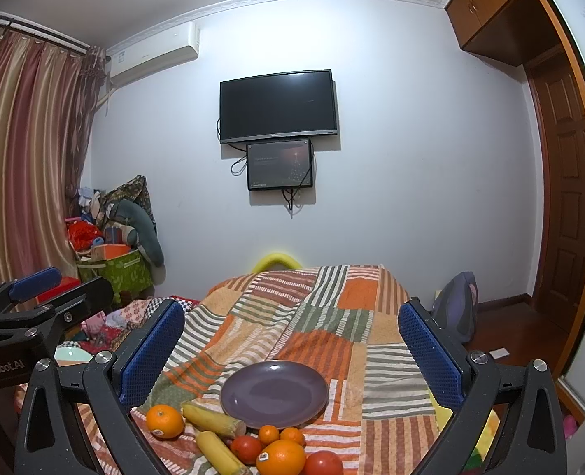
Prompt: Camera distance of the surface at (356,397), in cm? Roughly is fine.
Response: It's roughly 38 centimeters from the lens.

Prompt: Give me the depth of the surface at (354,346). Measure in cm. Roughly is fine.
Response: It's roughly 54 centimeters from the lens.

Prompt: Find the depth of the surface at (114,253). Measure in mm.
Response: Somewhere near 1350 millimeters.

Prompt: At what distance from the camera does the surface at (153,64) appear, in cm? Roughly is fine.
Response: About 139 centimeters.

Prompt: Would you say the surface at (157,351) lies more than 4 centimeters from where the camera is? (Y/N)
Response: Y

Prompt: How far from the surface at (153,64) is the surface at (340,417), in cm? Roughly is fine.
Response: roughly 224 centimeters

